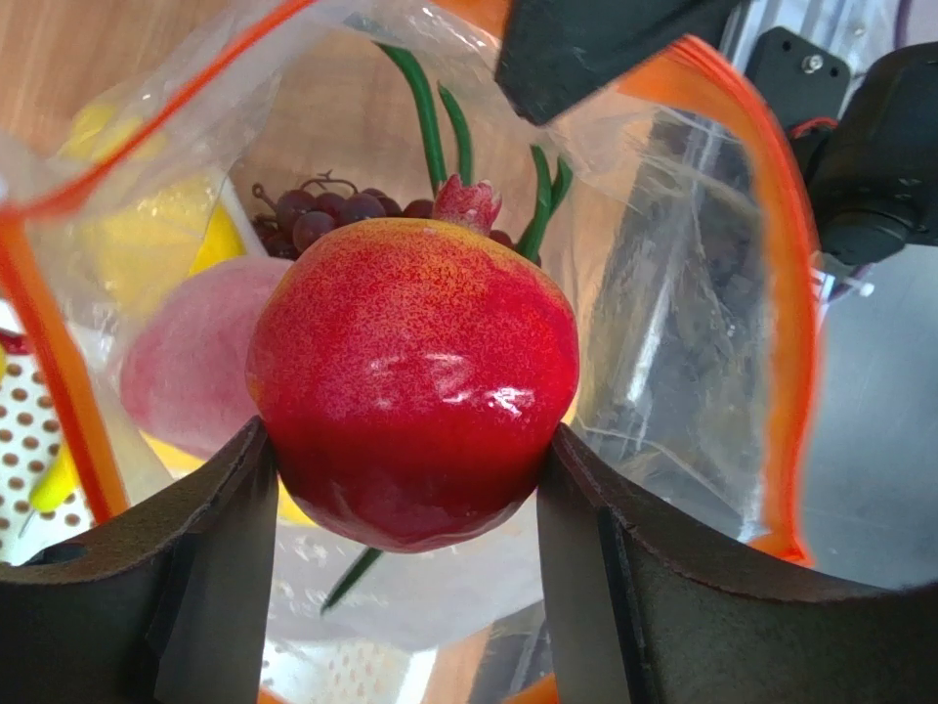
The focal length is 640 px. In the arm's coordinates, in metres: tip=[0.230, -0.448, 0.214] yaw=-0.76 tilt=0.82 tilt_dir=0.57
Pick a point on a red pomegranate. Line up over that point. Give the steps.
Red pomegranate: pixel (414, 374)
Going straight down, the gripper lands at: (414, 438)
Gap right in the image: about -0.008 m
Gap up in the image: about 0.019 m
Image right, in the arm's axes = (cos(yaw), sin(yaw)) = (cos(-0.76), sin(-0.76)) = (0.725, -0.689)
Image up, in the arm's axes = (-sin(yaw), cos(yaw)) = (0.689, 0.725)
Move = gap right * image right + gap up * image up = -0.008 * (0.725, -0.689) + 0.019 * (0.689, 0.725) = (0.007, 0.019) m
Goal = tip + move = (0.230, -0.448) + (0.007, 0.019) = (0.237, -0.429) m
Distance to move = sqrt(0.007^2 + 0.019^2) = 0.02025 m
Lined up before moving (within 0.02 m)? 0.02025 >= 0.02, so no
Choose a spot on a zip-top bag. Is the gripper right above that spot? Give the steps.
Zip-top bag: pixel (663, 293)
Going straight down, the gripper lands at: (414, 438)
Gap right in the image: about 0.210 m
Gap up in the image: about 0.039 m
Image right, in the arm's axes = (cos(yaw), sin(yaw)) = (cos(-0.76), sin(-0.76)) = (0.725, -0.689)
Image up, in the arm's axes = (-sin(yaw), cos(yaw)) = (0.689, 0.725)
Move = gap right * image right + gap up * image up = 0.210 * (0.725, -0.689) + 0.039 * (0.689, 0.725) = (0.179, -0.116) m
Goal = tip + move = (0.230, -0.448) + (0.179, -0.116) = (0.409, -0.564) m
Distance to move = sqrt(0.179^2 + (-0.116)^2) = 0.213 m
Lined up (within 0.02 m)? 0.213 >= 0.02, so no
